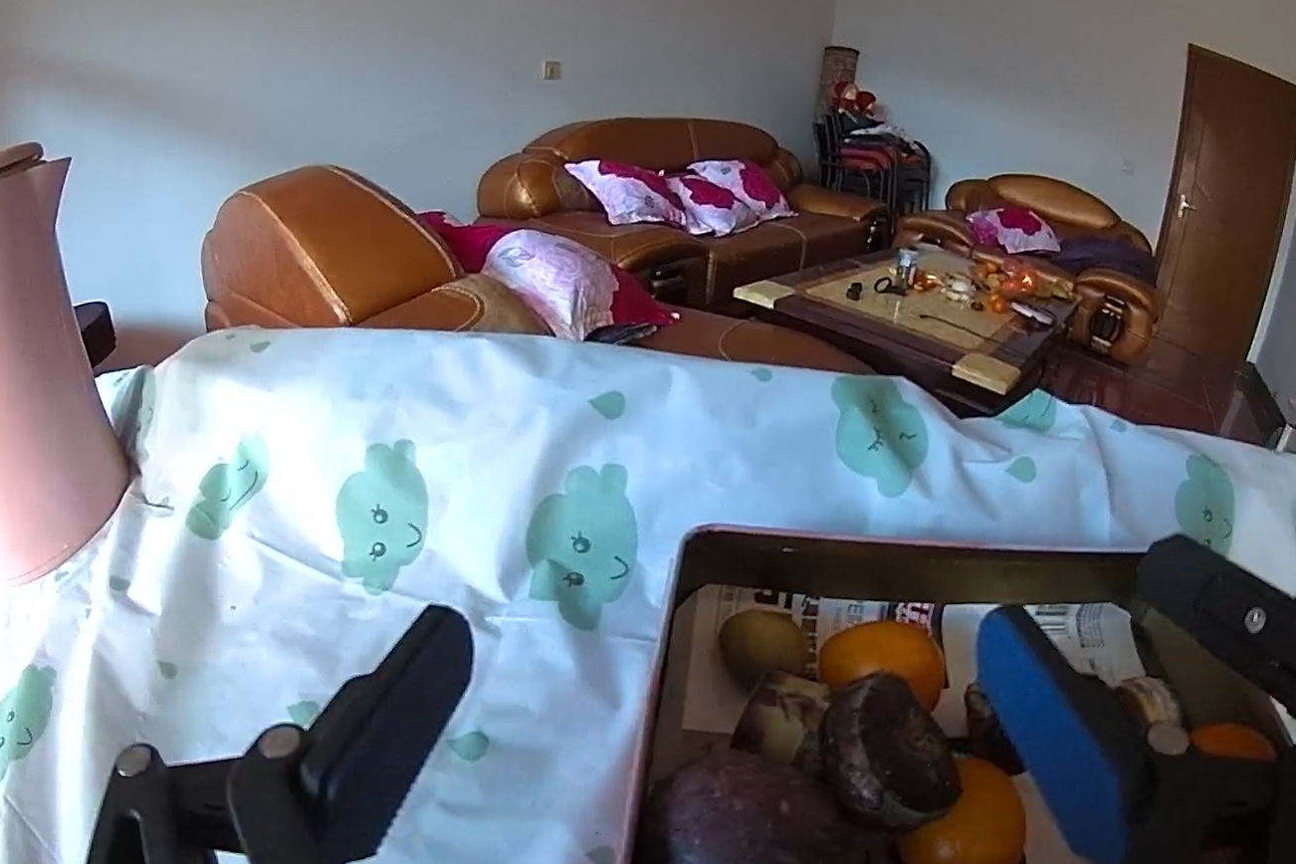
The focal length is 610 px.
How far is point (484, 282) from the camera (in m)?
1.055
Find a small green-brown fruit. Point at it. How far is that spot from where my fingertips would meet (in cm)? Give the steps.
Where the fingertips would meet: pixel (720, 595), depth ~ 13.1 cm
Small green-brown fruit: pixel (760, 641), depth ~ 19.4 cm
Forward = object depth - fingertip depth = 19.4 - 13.1 = 6.3 cm
Right of the fingertips ~ 1.3 cm
Down from the fingertips ~ 3.3 cm
Straight-line distance = sqrt(forward**2 + right**2 + down**2) = sqrt(6.3**2 + 1.3**2 + 3.3**2) = 7.2 cm
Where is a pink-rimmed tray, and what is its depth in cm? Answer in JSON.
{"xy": [653, 712], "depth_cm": 13.9}
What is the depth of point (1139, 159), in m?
3.033
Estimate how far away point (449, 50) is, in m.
1.929
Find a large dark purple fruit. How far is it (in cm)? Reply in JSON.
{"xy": [740, 841], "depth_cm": 10.6}
